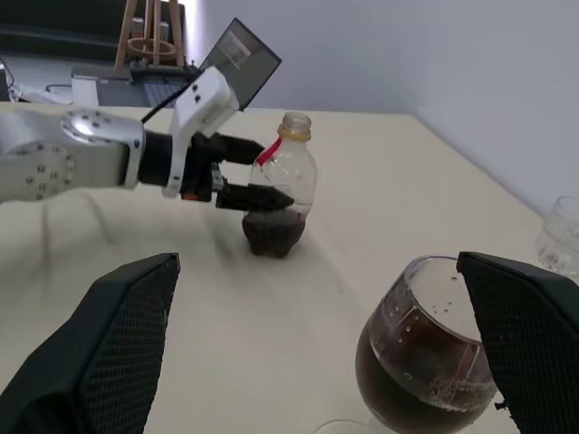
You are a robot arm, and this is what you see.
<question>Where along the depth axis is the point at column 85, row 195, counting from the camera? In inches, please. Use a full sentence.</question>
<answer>Looking through the camera, the point at column 85, row 195 is about 17.5 in away.</answer>
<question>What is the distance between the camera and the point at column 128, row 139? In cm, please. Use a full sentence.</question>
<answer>Seen from the camera, the point at column 128, row 139 lies at a depth of 33.4 cm.</answer>
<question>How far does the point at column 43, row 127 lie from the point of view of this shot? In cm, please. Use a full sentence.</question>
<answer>Relative to the camera, the point at column 43, row 127 sits at a depth of 30.5 cm.</answer>
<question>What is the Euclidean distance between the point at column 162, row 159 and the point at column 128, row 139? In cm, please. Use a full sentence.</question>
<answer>The point at column 162, row 159 and the point at column 128, row 139 are 3.2 cm apart.</answer>
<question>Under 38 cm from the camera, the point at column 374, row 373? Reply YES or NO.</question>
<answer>YES</answer>
